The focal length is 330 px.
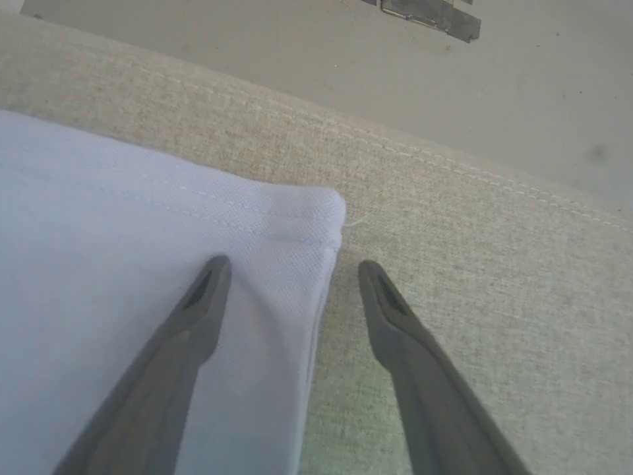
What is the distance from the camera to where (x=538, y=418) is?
13.0cm

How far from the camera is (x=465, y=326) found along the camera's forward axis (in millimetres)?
129

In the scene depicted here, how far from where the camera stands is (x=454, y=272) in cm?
13.2

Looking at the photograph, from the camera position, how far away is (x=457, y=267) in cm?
13.3

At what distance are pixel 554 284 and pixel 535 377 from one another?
39mm

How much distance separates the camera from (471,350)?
12.7 cm

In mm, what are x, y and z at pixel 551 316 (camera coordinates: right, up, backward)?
(95, -32, -139)

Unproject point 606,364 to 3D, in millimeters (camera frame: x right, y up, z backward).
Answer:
(120, -53, -143)

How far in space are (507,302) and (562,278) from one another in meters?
0.029

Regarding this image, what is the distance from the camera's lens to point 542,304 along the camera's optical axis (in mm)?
139

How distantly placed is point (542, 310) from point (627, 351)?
0.047 metres

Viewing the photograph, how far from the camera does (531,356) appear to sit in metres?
0.134

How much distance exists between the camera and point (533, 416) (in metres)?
0.130

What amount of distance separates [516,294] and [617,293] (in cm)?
5.2

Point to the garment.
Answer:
(281,218)
